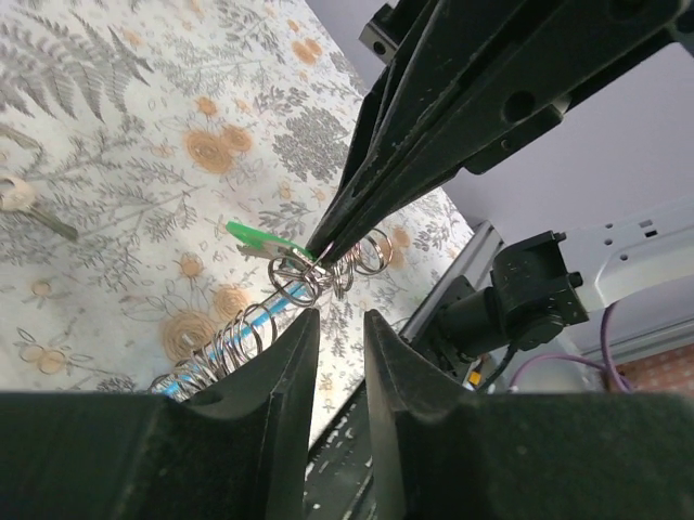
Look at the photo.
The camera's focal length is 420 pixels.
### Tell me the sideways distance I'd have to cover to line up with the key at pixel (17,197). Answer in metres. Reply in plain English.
Lining my fingers up with the key at pixel (17,197) takes a sideways move of 0.188 m to the left.

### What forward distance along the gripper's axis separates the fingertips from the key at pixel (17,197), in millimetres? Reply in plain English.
In the gripper's forward direction, the gap from the tips to the key at pixel (17,197) measures 104 mm.

